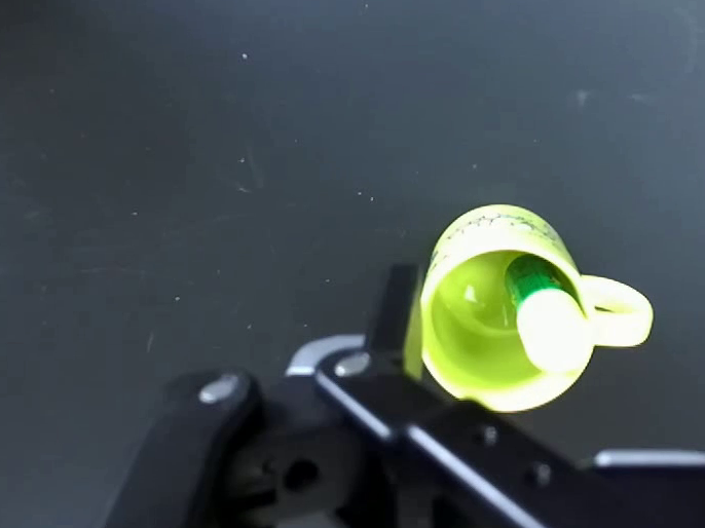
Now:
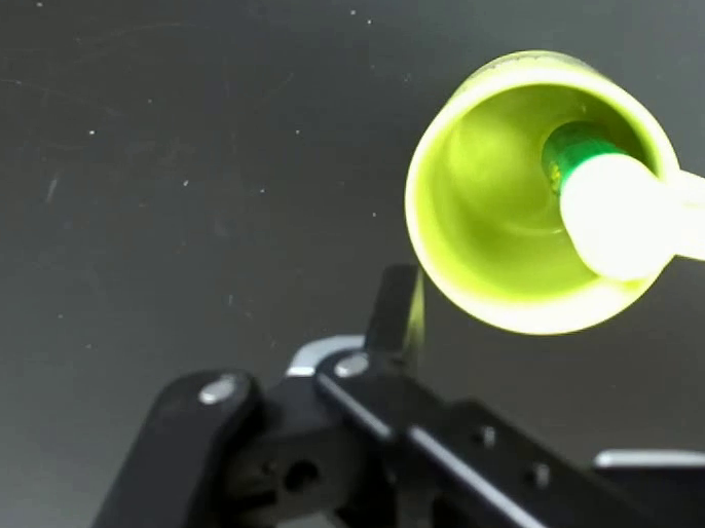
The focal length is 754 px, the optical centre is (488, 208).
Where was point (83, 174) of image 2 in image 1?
[173, 329]
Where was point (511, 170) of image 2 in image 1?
[485, 289]
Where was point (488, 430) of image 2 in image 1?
on the gripper
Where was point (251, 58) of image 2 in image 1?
[290, 232]
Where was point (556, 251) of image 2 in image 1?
[517, 350]
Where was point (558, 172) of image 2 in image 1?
[515, 299]
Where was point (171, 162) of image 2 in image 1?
[237, 313]
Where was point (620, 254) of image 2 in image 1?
[557, 356]
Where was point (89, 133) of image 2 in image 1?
[176, 299]
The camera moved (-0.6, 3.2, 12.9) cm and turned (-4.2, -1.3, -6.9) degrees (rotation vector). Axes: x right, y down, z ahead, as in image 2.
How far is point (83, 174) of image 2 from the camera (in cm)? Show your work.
Match in image 1: (173, 329)
Lens distortion: small
Without the rotation = (173, 329) rotated by (4.2, 1.3, 6.9) degrees = (186, 235)
Shift in x = 186 - 83 = 103 px
Pixels from centre = 186 - 488 = -302 px
Depth = (focal length × move right - pixels from centre × move ahead) / shift = (754 × (-0.6) - (-302) × 12.9) / 103 = (-452.4 - (-3895.8)) / 103 = 3443.4 / 103 = 33.4 cm
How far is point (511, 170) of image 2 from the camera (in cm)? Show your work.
Match in image 1: (485, 289)
Lens distortion: small
Without the rotation = (485, 289) rotated by (4.2, 1.3, 6.9) degrees = (496, 234)
Shift in y = 234 - 170 = 64 px
Pixels from centre = 234 - 208 = 26 px
Depth = (focal length × move down - pixels from centre × move ahead) / shift = (754 × 3.2 - 26 × 12.9) / 64 = (2412.8 - 335.4) / 64 = 2077.4 / 64 = 32.5 cm
